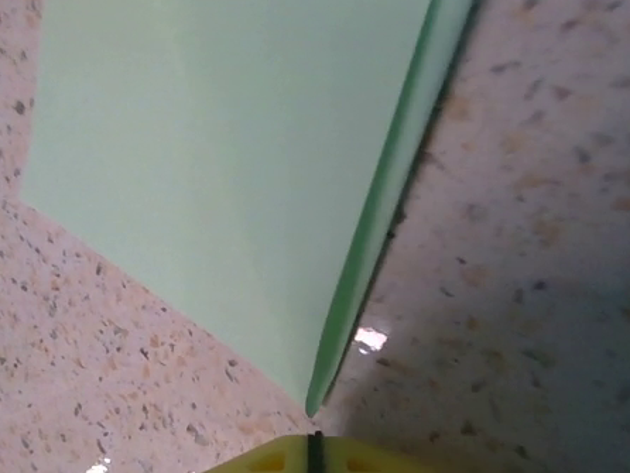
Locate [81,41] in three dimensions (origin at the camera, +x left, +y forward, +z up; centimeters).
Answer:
(5.0, 11.8, 4.1)

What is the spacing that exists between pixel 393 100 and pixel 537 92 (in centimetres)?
2.0

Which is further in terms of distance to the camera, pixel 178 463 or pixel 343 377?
pixel 178 463

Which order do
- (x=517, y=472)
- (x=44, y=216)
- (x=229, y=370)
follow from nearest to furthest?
(x=517, y=472) → (x=229, y=370) → (x=44, y=216)

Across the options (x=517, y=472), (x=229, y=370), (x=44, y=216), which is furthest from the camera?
(x=44, y=216)

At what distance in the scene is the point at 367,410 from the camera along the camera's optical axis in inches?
3.67

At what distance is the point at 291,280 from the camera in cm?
9.8

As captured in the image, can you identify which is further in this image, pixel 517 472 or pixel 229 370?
pixel 229 370

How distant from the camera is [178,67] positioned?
0.341 ft

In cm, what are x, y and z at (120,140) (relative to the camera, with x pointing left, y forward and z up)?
(4.1, 11.6, 2.0)

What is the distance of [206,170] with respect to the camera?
0.342 feet

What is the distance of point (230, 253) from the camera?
105mm

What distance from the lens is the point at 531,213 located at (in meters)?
0.07

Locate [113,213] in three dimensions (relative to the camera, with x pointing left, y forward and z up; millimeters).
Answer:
(44, 121, 5)

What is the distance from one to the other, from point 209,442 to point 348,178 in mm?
66

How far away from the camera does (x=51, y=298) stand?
14.0 centimetres

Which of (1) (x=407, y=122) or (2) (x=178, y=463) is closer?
(1) (x=407, y=122)

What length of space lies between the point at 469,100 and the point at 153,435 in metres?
0.10

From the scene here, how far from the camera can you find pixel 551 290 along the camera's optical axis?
7.4 centimetres

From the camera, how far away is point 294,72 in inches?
3.57

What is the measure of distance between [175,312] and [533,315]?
0.234ft

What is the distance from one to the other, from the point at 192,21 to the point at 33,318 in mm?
93

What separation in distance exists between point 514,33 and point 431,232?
0.03 metres
